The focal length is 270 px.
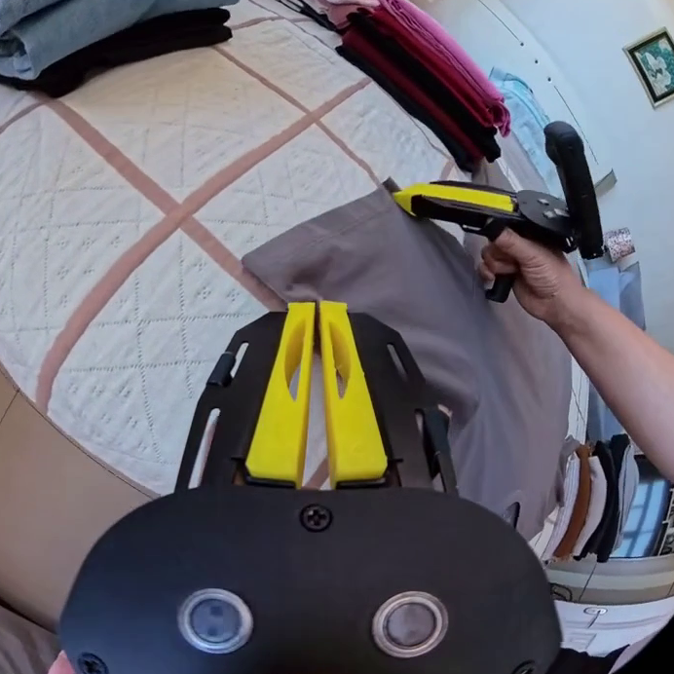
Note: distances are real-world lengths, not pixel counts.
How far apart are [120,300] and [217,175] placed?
18.4 centimetres

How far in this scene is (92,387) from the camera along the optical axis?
0.189 m

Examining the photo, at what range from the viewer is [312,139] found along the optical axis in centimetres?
36.8

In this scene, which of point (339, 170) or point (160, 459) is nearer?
point (160, 459)

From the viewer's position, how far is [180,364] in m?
0.236

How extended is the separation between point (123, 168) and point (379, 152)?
46.7 cm

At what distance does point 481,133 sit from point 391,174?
41.4 cm

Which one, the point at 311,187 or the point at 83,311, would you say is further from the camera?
the point at 311,187

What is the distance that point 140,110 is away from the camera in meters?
0.208

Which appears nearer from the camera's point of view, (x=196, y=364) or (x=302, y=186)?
(x=196, y=364)

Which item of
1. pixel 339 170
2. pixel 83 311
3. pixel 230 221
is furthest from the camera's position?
pixel 339 170

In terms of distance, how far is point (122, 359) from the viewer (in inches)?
8.13

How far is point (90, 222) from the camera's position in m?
0.183

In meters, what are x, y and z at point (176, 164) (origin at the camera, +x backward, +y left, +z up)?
(-0.238, 0.183, 0.198)

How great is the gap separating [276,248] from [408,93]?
0.712 m

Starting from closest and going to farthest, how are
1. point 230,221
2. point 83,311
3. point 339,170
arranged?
point 83,311, point 230,221, point 339,170

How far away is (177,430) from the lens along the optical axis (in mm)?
232

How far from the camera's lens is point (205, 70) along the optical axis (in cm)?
26.2

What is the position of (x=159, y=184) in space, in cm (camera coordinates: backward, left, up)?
(-22.6, 19.2, 16.4)

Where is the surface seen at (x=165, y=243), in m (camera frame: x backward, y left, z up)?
(-0.230, 0.174, 0.093)

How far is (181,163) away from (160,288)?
15.7 centimetres

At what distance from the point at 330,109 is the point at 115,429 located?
1.997 feet

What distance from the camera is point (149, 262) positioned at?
22.1 cm
